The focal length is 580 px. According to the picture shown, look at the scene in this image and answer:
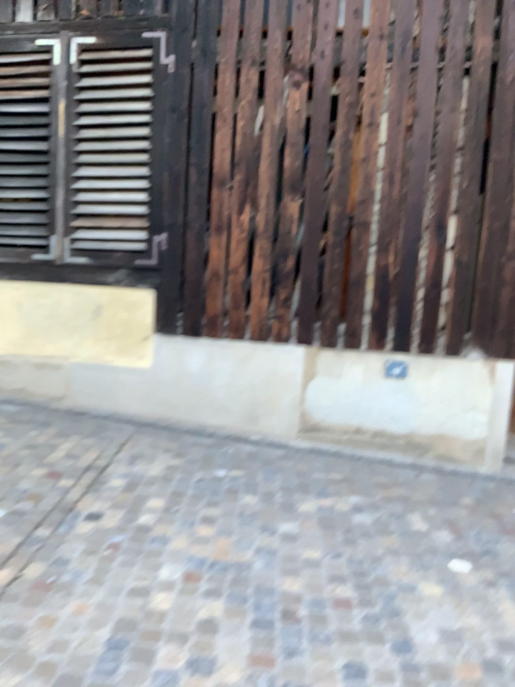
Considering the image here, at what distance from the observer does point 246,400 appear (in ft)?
14.2

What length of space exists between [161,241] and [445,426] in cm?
247

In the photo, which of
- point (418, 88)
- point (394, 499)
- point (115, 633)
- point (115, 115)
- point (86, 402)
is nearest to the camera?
point (115, 633)

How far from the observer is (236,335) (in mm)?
4289

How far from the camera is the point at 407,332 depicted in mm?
4105

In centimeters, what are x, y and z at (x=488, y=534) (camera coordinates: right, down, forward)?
(125, 107, 311)

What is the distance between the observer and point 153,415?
14.6ft

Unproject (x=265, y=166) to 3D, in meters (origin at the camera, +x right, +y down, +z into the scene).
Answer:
(0.06, -1.21, 4.12)

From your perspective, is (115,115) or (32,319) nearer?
(115,115)

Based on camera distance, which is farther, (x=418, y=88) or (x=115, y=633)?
(x=418, y=88)

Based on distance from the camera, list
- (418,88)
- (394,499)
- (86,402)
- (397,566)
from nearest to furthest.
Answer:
(397,566)
(394,499)
(418,88)
(86,402)

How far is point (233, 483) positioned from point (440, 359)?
5.63ft

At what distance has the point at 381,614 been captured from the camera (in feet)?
7.53

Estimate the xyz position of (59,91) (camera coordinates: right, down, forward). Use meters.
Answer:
(-1.47, -1.81, 4.28)

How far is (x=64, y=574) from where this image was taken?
237 cm

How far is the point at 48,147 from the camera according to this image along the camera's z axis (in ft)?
14.3

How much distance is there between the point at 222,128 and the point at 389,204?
1300 millimetres

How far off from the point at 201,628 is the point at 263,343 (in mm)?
2385

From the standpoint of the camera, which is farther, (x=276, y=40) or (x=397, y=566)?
(x=276, y=40)

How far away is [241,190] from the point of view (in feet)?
13.7

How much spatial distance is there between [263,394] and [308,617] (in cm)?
218

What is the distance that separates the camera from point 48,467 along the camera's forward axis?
11.1 feet

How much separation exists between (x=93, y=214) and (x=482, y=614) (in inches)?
141
